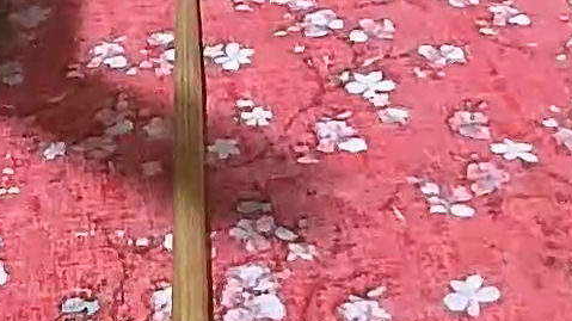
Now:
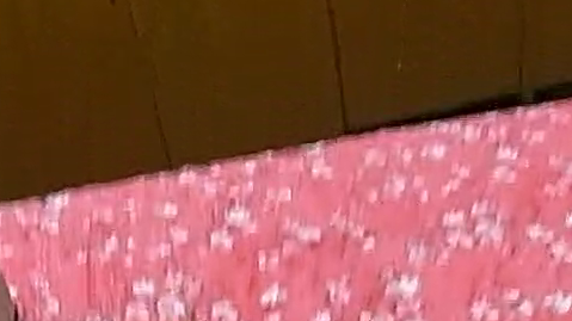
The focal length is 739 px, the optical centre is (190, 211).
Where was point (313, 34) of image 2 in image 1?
out of view
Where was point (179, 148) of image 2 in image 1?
out of view
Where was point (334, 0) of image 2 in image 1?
out of view
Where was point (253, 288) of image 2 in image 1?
out of view
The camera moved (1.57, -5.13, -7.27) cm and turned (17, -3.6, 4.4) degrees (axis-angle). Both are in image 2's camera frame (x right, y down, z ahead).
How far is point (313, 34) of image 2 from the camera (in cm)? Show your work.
Match in image 1: out of view, so can't triangulate
Depth ≈ 139.1 cm
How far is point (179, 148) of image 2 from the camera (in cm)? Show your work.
Match in image 1: out of view, so can't triangulate
Depth ≈ 150.5 cm
